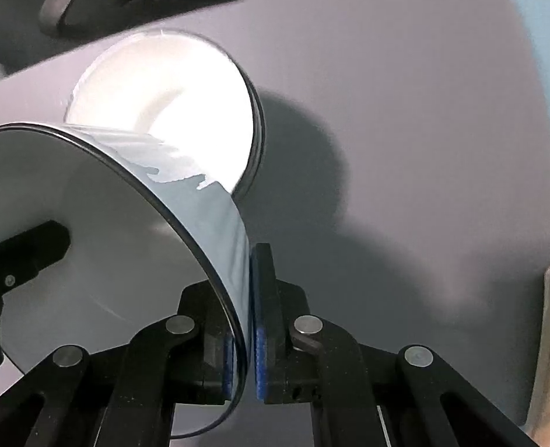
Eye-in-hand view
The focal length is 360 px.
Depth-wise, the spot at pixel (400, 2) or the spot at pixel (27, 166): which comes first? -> The spot at pixel (27, 166).
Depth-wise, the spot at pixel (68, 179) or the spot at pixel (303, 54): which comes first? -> The spot at pixel (68, 179).
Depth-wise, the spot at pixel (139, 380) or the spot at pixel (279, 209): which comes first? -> The spot at pixel (139, 380).
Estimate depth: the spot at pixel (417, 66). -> About 21.5 centimeters.
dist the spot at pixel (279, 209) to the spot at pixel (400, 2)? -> About 17.3 centimeters.
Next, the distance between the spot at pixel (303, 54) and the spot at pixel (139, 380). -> About 22.0 centimeters.
